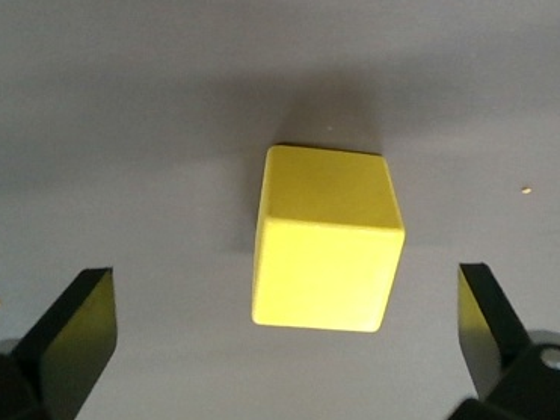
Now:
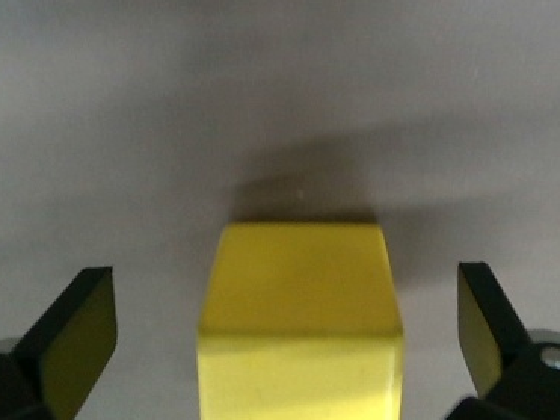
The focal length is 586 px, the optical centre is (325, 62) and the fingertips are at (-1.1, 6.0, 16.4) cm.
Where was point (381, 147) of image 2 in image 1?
[393, 100]
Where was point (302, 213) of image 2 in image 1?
[328, 141]
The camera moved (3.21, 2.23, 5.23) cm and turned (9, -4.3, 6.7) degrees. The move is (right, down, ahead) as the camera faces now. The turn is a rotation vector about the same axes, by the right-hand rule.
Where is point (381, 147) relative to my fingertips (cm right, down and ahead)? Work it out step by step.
Match in image 1: (393, 100)
Lens distortion: small
Without the rotation = (393, 100) rotated by (-9, 4.3, -6.7) degrees = (450, 184)
Shift in x = 450 - 381 = 69 px
Pixels from centre = 450 - 325 = 125 px
Depth = (focal length · move right - pixels from centre · move ahead) / shift = (586 · 3.21 - 125 · 5.23) / 69 = (1881.06 - 653.75) / 69 = 1227.31 / 69 = 17.8 cm
Right of the camera = (x - centre x) · depth / focal length = (381 - 325) · 17.8 / 586 = 1.7 cm
Down from the camera = (y - centre y) · depth / focal length = (147 - 62) · 17.8 / 586 = 2.6 cm
Offset = (right, down, depth) - fingertips = (1.7, 2.6, 17.8) - (-1.1, 6.0, 16.4) = (2.8, -3.4, 1.4) cm
Would the fingertips close on that exact spot? no
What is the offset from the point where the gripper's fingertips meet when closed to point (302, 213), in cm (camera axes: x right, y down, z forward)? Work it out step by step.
Match in image 1: (328, 141)
Lens distortion: small
Without the rotation = (328, 141) rotated by (-9, 4.3, -6.7) degrees = (388, 234)
Shift in x = 388 - 302 = 86 px
Pixels from centre = 388 - 325 = 63 px
Depth = (focal length · move right - pixels from centre · move ahead) / shift = (586 · 3.21 - 63 · 5.23) / 86 = (1881.06 - 329.49) / 86 = 1551.57 / 86 = 18.0 cm
Right of the camera = (x - centre x) · depth / focal length = (302 - 325) · 18.0 / 586 = -0.7 cm
Down from the camera = (y - centre y) · depth / focal length = (213 - 62) · 18.0 / 586 = 4.6 cm
Offset = (right, down, depth) - fingertips = (-0.7, 4.6, 18.0) - (-1.1, 6.0, 16.4) = (0.4, -1.4, 1.6) cm
Would the fingertips close on that exact spot? no
